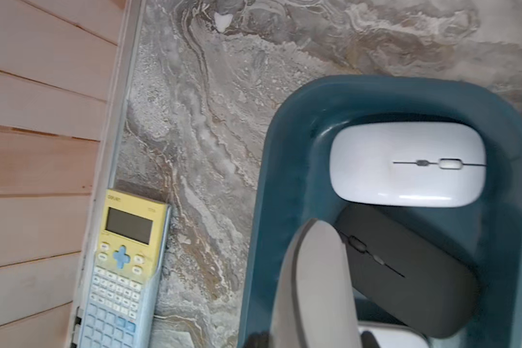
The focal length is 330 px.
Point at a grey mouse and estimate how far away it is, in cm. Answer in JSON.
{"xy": [416, 282], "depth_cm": 22.7}
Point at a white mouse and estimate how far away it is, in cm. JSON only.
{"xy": [400, 162], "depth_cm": 23.0}
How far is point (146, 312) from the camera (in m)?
0.31
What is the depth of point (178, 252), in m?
0.32
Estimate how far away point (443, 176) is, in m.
0.22
